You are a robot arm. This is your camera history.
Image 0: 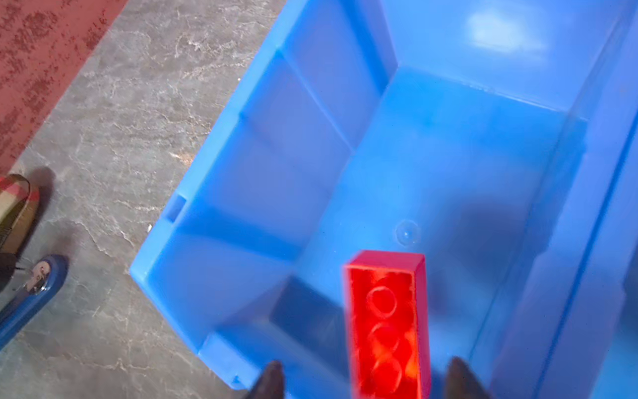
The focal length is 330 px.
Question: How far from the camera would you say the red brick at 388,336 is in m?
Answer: About 0.150 m.

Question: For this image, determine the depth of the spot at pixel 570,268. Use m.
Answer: About 0.088 m.

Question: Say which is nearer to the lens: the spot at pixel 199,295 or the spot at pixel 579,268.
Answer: The spot at pixel 579,268.

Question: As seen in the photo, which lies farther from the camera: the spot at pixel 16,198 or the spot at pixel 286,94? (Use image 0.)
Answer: The spot at pixel 16,198.

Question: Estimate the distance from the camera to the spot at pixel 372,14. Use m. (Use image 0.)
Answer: About 0.207 m.

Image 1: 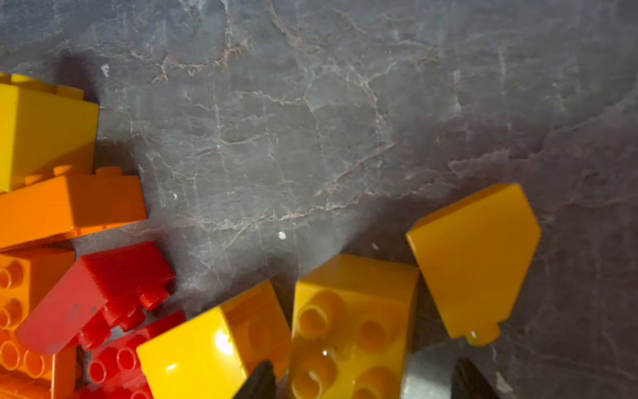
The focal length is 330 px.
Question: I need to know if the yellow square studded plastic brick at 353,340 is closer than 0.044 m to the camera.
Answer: No.

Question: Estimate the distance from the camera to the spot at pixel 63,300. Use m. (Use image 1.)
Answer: About 0.139 m.

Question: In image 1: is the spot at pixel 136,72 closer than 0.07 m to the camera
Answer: No.

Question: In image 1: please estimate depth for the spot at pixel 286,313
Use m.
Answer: About 0.140 m.

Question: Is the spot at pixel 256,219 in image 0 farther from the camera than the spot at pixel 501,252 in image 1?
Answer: Yes.

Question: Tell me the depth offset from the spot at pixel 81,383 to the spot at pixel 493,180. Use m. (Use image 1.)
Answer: About -0.075 m.

